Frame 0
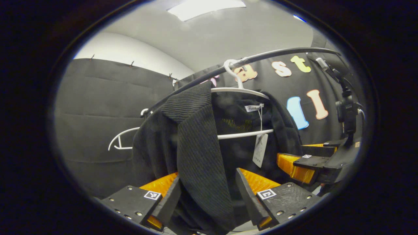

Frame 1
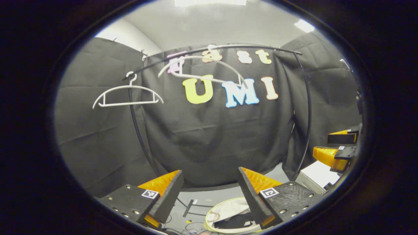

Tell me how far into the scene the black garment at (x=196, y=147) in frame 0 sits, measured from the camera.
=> Approx. 116 millimeters
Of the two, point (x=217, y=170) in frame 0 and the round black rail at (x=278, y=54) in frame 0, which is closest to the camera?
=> Point (x=217, y=170) in frame 0
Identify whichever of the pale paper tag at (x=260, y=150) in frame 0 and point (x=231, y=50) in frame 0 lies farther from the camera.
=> Point (x=231, y=50) in frame 0
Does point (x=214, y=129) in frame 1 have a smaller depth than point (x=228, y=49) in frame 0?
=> Yes
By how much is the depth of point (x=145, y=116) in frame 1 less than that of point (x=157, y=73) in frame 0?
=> 243 millimeters
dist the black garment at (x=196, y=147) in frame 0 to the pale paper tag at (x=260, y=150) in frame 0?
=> Approx. 168 millimeters
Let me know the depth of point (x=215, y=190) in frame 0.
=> Approx. 92 millimeters
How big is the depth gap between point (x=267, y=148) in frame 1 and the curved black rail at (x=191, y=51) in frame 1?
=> Approx. 612 millimeters
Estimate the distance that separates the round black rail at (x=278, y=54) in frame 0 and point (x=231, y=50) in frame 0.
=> Approx. 2610 millimeters
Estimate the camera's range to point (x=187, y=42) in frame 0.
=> Approx. 1752 millimeters
